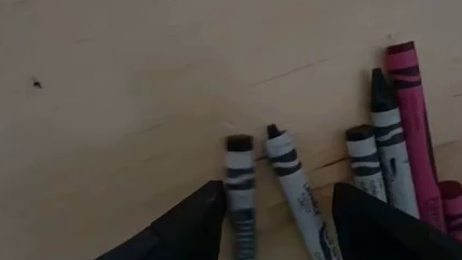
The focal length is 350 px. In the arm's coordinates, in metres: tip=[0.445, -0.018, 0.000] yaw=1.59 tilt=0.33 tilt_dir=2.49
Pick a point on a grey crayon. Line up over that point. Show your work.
Grey crayon: pixel (282, 153)
Spot straight below the gripper: (277, 198)
Offset right in the image ~ 0.000 m
Offset up in the image ~ 0.015 m
Image right, in the arm's axes = (cos(yaw), sin(yaw)) = (cos(1.59), sin(1.59)) = (-0.019, 1.000)
Image up, in the arm's axes = (-sin(yaw), cos(yaw)) = (-1.000, -0.019)
Move = offset right * image right + offset up * image up = 0.000 * (-0.019, 1.000) + 0.015 * (-1.000, -0.019) = (-0.015, 0.000) m
Target = tip + move = (0.445, -0.018) + (-0.015, 0.000) = (0.430, -0.018) m
Distance to move = sqrt((-0.015)**2 + 0.000**2) = 0.015 m
Lined up before the move (within 0.02 m)? 0.015 < 0.02, so yes
